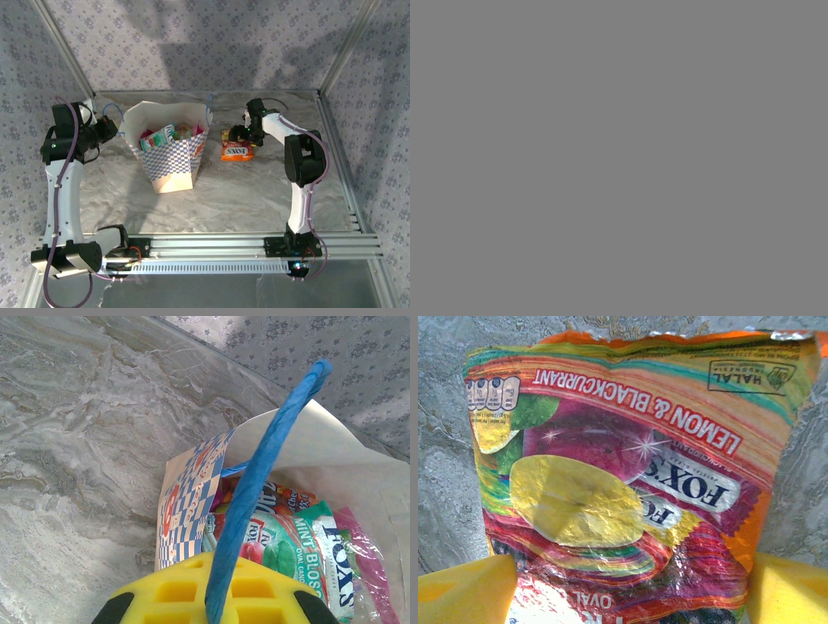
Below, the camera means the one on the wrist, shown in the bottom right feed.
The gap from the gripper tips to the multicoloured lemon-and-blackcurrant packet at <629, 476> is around 1.5 inches.
